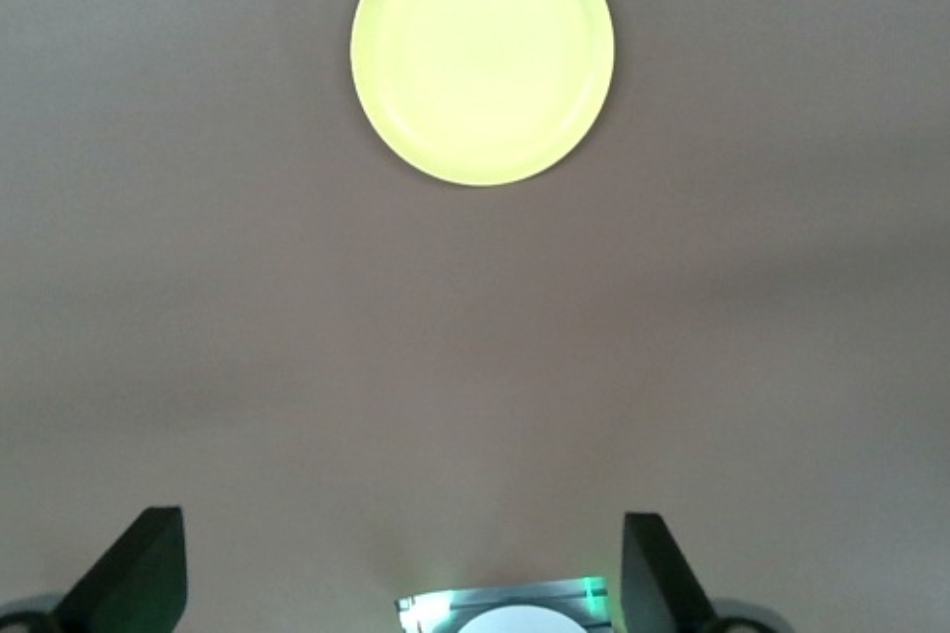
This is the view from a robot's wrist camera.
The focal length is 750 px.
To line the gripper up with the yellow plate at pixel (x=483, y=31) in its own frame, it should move 0.031 m to the right and 0.179 m up.
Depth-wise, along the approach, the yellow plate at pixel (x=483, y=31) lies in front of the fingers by 0.389 m.
